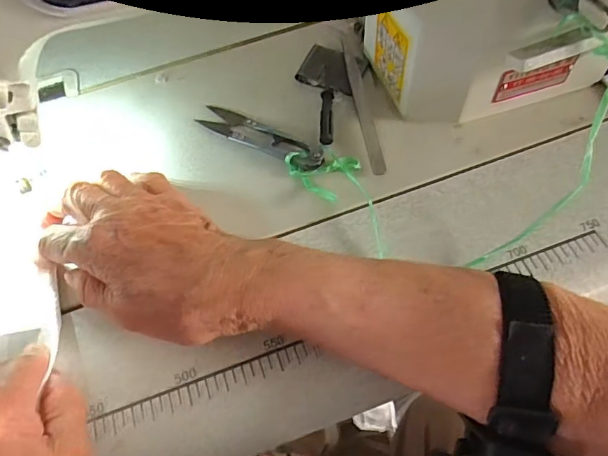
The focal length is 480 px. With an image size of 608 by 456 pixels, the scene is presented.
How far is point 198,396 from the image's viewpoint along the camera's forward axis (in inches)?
9.90

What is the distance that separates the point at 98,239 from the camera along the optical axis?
23.9cm

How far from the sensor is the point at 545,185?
30.1 cm

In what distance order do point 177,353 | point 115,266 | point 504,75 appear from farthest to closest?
1. point 504,75
2. point 177,353
3. point 115,266

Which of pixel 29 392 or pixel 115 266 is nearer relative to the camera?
pixel 29 392

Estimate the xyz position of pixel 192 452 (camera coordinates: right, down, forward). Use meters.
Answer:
(-0.058, 0.116, 0.250)

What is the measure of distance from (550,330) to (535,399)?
30 mm

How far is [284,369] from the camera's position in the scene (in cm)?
25.7

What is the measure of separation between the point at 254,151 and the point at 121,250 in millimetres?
125

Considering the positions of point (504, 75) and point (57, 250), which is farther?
point (504, 75)

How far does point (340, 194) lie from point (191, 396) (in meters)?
0.149

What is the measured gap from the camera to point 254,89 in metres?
0.356

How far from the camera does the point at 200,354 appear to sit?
265 millimetres

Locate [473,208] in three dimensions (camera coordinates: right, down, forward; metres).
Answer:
(0.105, -0.012, 0.298)

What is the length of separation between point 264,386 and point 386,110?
20.2 cm

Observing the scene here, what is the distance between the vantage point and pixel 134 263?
0.232 metres

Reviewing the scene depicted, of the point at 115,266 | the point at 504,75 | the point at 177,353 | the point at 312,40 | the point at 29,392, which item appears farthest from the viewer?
the point at 312,40

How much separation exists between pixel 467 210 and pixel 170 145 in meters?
0.204

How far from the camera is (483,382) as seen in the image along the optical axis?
0.213 metres

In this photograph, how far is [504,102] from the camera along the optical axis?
0.326m

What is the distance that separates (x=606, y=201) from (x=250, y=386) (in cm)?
23.8

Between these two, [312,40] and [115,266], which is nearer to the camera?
[115,266]

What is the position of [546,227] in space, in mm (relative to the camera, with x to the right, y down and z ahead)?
(145, 0, 286)
